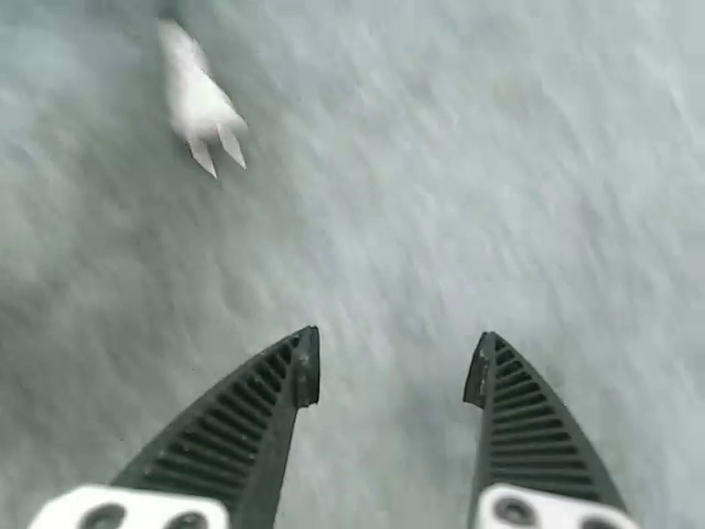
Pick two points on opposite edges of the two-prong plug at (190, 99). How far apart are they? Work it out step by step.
Actual size ≈ 2.4 cm
Edges: (169, 113), (217, 84)
Apparent size = √((217 − 169)² + (113 − 84)²) = 56 px
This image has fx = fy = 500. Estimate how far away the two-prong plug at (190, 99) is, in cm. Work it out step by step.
Distance from the camera = focal length × actual size ÷ apparent size = 500 × 2.4 ÷ 56 = 21.4 cm
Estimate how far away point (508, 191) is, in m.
0.24
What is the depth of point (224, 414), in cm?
9.6
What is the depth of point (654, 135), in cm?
25.5
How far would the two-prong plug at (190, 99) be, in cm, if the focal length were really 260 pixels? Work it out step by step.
Distance from the camera = focal length × actual size ÷ apparent size = 260 × 2.4 ÷ 56 = 11.1 cm
